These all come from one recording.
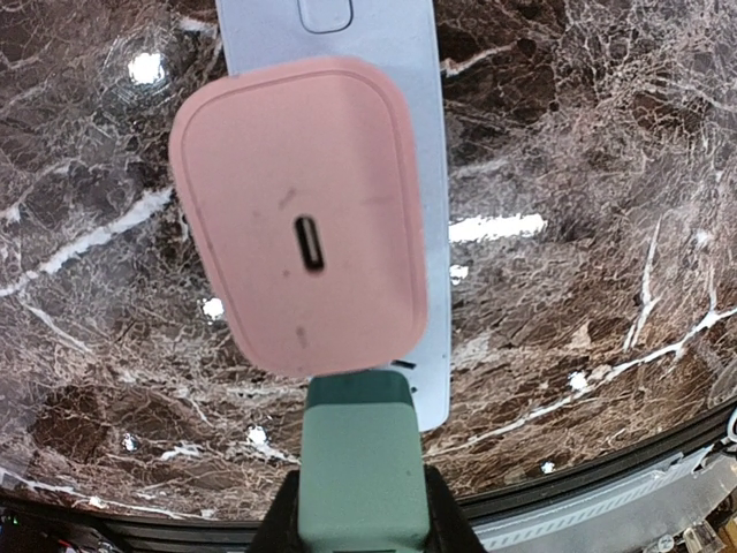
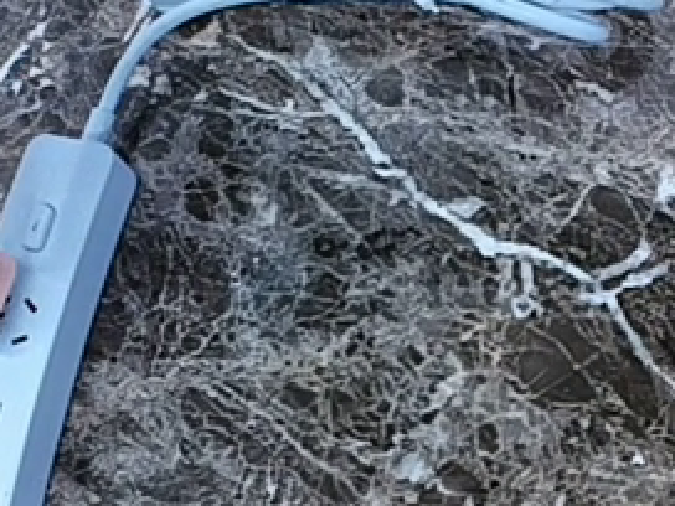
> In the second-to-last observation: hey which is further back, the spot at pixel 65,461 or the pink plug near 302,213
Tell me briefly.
That's the spot at pixel 65,461.
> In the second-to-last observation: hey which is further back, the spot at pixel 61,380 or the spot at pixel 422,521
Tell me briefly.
The spot at pixel 61,380 is more distant.
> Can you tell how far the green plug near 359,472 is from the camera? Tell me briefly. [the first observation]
It's roughly 7.3 centimetres from the lens.
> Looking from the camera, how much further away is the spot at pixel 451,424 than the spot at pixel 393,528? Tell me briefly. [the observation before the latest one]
Just about 11.4 centimetres.
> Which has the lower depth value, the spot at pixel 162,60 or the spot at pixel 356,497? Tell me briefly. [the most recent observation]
Going with the spot at pixel 356,497.
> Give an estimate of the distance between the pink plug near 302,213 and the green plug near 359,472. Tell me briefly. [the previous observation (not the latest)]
Somewhere around 5.5 centimetres.
